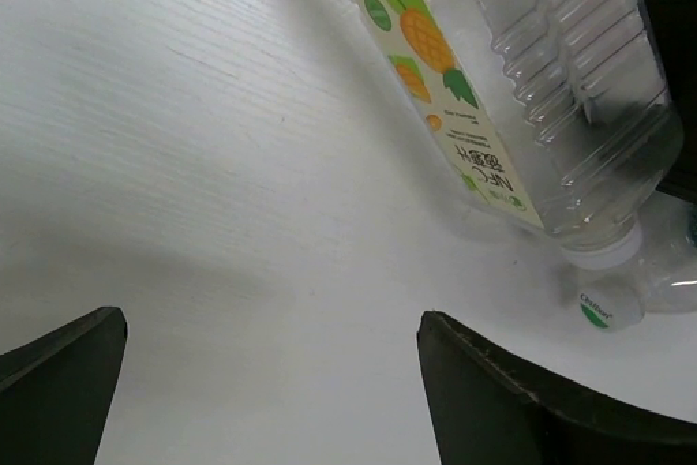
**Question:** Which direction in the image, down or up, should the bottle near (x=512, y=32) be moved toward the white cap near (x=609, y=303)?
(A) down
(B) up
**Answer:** (A) down

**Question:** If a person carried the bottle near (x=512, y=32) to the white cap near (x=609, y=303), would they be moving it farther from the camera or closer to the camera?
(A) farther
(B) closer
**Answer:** (A) farther

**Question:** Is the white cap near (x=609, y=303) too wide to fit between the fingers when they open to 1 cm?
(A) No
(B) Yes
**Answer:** (B) Yes

